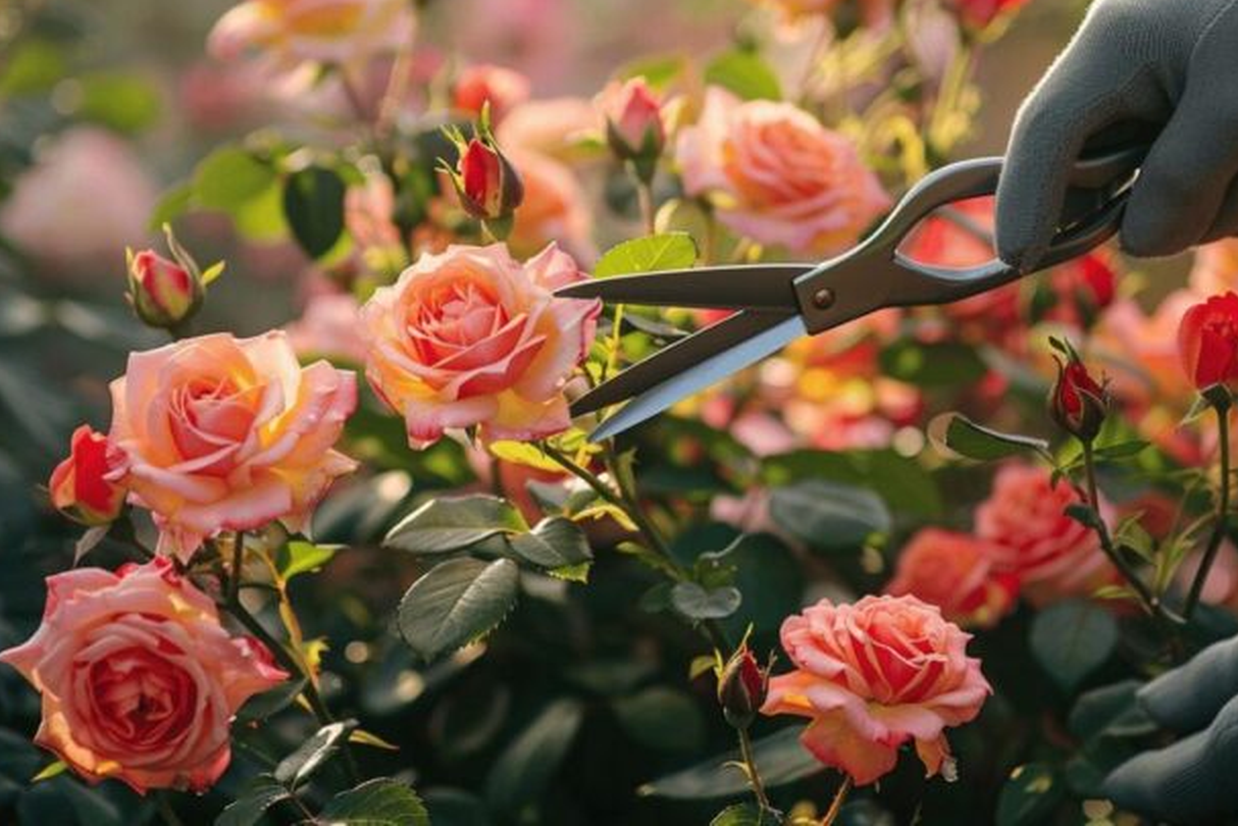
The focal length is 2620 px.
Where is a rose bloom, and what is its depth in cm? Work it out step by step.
Location: (139, 678)
Endpoints: (41, 614), (229, 737)
Apparent size = √((229 - 41)² + (737 - 614)²) = 225 px
Physical size ≈ 6.6 cm
Distance from the camera = focal length × physical size / apparent size = 2620 × 6.6 / 225 = 76.9 cm
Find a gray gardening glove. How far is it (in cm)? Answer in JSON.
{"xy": [1230, 68], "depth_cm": 81.9}
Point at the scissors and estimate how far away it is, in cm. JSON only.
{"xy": [857, 278], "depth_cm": 83.3}
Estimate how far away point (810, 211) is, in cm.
91.4
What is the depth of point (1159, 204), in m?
0.833
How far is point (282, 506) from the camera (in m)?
0.762
